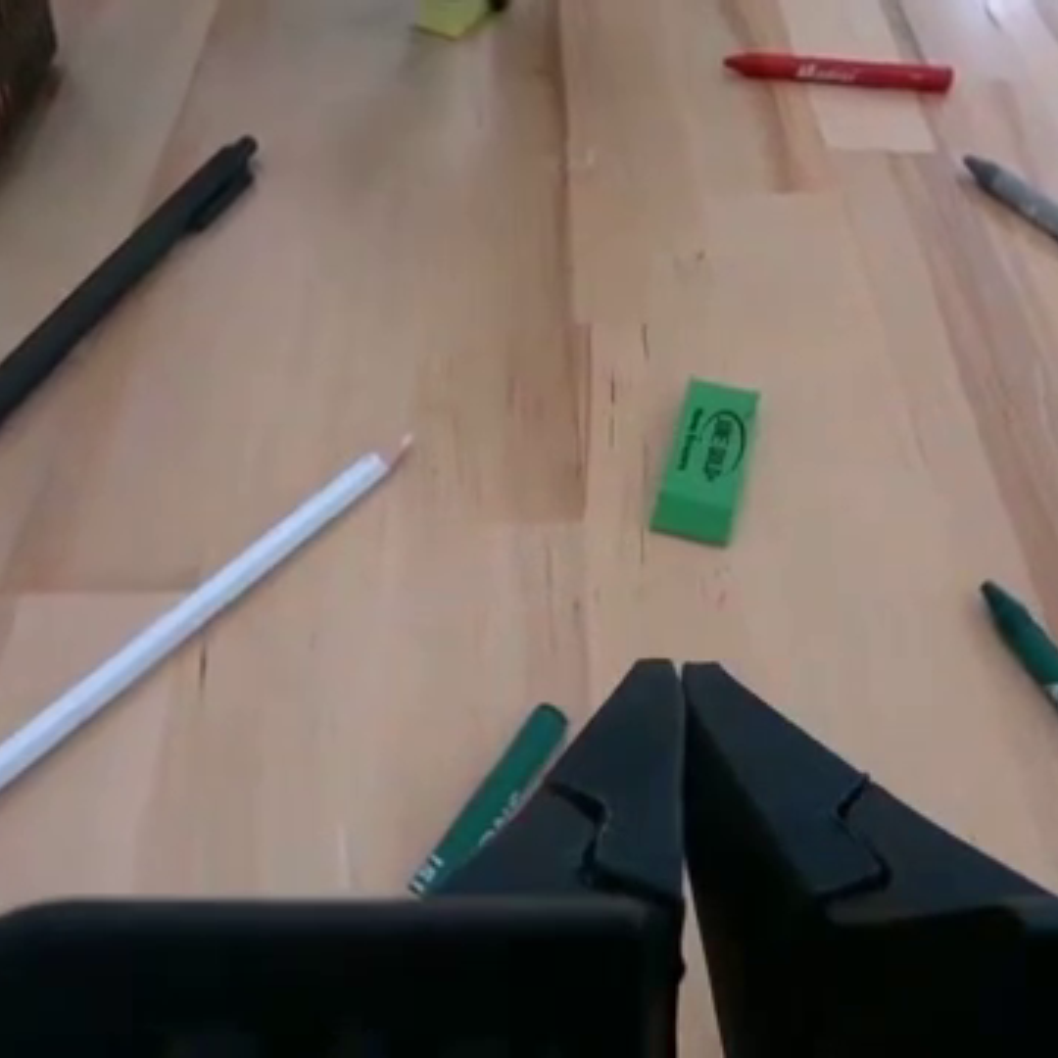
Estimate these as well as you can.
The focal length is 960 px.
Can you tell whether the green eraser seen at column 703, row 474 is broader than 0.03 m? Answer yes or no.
no
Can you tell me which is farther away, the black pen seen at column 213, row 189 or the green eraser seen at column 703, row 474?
black pen
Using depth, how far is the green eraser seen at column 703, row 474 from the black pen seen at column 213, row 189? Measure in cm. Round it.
19
